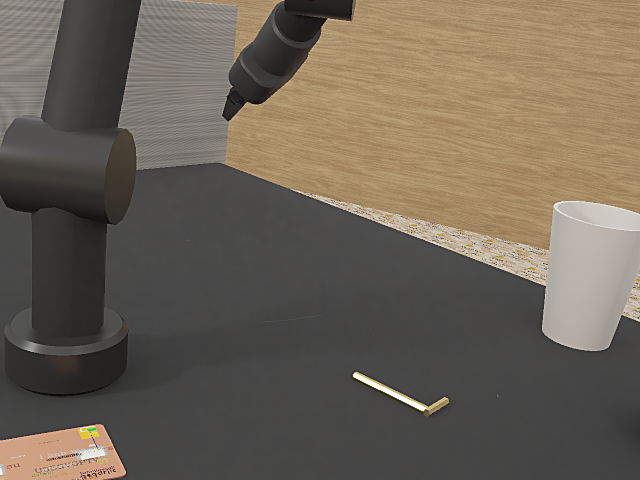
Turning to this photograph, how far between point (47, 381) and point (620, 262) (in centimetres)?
43.9

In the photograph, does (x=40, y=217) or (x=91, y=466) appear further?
(x=40, y=217)

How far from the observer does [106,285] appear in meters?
0.674

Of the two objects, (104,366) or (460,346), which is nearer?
(104,366)

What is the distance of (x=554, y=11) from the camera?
365.0cm

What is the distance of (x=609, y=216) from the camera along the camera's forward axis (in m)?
0.689

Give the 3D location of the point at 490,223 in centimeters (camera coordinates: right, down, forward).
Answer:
(87.3, -8.4, 401.9)

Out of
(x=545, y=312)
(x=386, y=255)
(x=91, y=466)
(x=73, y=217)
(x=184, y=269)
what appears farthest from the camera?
(x=386, y=255)

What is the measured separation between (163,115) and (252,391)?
2.026 feet

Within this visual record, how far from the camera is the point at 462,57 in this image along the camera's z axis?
12.738ft

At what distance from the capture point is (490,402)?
556mm

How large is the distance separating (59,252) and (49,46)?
1.715 feet

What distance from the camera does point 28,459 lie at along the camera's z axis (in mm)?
432

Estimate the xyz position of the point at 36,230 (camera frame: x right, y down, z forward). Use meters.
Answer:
(-0.174, -0.006, 0.483)

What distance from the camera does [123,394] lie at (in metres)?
0.509

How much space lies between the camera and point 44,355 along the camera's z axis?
48.4 cm

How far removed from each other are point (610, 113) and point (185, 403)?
3.524m
